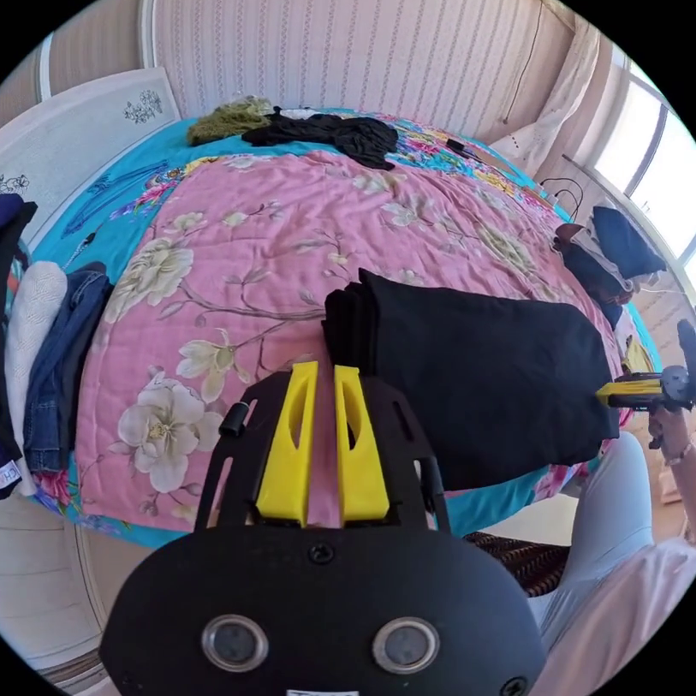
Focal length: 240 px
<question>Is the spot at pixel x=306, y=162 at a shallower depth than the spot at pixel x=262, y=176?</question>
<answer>No</answer>
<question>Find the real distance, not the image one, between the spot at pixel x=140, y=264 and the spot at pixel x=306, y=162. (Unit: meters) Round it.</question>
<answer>0.52 meters</answer>
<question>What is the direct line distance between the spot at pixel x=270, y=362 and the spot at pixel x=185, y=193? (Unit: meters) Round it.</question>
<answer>0.56 meters</answer>
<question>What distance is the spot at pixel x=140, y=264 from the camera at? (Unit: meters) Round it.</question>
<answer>0.33 meters</answer>
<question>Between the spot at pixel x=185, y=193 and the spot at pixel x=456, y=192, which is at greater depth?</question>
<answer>The spot at pixel x=456, y=192</answer>
